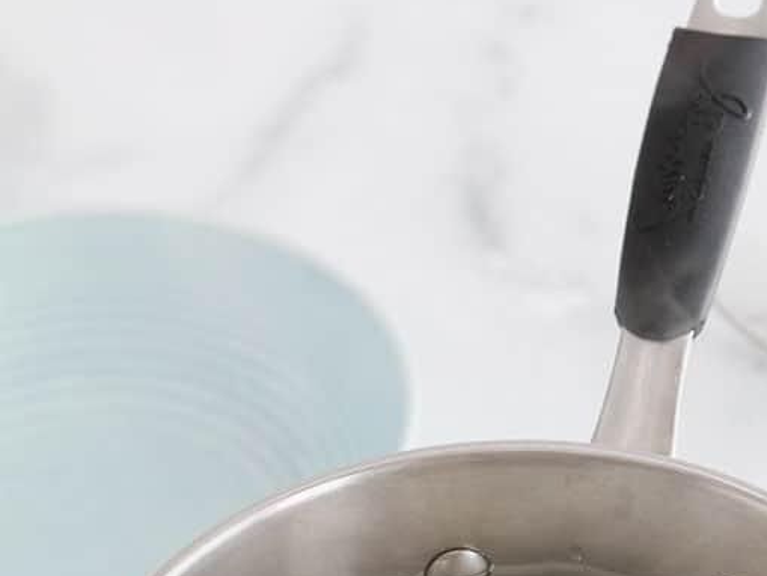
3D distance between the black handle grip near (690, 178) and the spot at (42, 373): 28.2 cm
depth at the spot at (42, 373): 92.3 cm
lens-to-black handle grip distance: 71.0 cm
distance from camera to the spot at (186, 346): 92.4 cm
